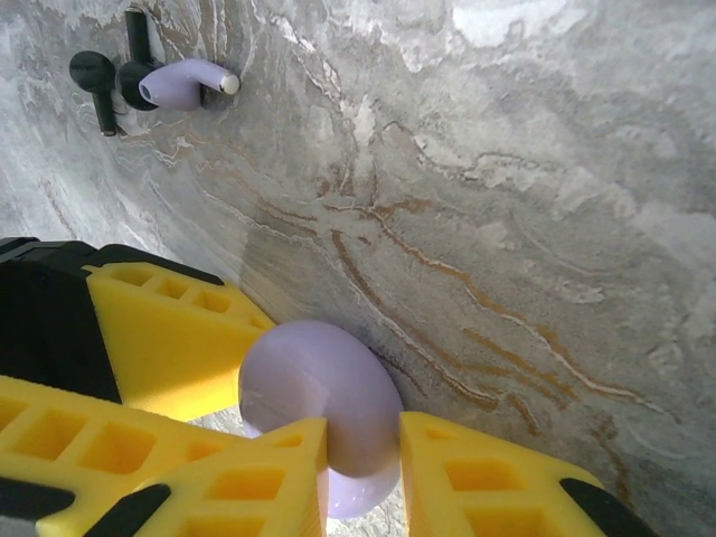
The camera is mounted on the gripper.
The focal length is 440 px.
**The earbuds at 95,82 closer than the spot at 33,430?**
No

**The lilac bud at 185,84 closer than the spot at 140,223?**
Yes

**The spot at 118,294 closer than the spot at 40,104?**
Yes

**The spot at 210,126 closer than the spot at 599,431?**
No

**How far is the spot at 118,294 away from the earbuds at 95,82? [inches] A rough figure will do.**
~4 inches

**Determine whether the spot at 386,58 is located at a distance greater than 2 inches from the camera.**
Yes

